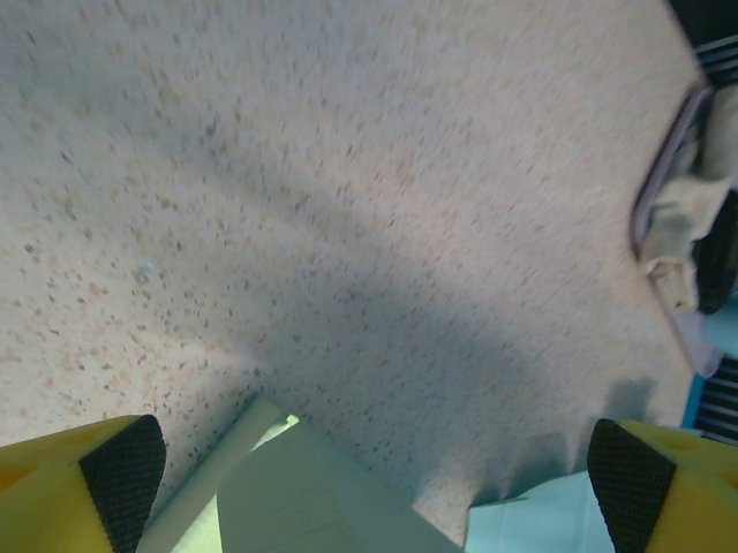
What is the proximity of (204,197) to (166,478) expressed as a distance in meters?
0.13

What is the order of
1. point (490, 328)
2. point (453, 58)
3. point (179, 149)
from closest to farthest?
point (179, 149) → point (453, 58) → point (490, 328)

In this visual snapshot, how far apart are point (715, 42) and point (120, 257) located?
0.60 metres

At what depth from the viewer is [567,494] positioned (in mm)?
400

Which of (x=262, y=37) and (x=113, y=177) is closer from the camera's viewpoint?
(x=113, y=177)

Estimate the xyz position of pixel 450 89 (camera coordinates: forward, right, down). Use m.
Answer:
(0.285, 0.052, -0.119)

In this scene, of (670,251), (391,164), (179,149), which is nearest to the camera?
(179,149)

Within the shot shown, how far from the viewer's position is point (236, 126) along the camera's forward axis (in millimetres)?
209

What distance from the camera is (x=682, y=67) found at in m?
0.47

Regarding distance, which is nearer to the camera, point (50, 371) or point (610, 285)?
point (50, 371)

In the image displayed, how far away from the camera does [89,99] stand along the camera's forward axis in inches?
6.88

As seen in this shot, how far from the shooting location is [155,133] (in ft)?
0.62

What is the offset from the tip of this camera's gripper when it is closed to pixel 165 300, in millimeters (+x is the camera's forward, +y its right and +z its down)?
(105, -91, -24)

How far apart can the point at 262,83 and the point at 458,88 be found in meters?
0.14

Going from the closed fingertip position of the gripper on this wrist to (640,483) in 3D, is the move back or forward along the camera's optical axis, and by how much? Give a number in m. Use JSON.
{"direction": "back", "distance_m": 0.017}

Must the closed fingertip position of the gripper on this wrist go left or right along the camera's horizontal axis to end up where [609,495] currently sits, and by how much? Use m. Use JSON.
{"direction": "right", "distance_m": 0.045}

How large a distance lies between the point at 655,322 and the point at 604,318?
0.373 feet

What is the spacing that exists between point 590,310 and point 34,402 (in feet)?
1.34

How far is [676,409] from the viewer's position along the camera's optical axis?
550 millimetres

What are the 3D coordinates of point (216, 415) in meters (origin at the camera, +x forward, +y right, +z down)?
(0.216, -0.074, 0.067)

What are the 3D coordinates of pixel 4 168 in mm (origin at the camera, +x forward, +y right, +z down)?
(162, -133, -39)

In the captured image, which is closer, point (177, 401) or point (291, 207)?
point (177, 401)

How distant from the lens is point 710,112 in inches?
18.62

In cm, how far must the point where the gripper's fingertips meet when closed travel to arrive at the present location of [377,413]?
18.8

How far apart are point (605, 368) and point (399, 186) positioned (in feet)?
1.01

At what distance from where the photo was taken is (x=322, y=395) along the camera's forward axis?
9.84 inches

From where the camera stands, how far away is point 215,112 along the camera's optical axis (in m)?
0.20
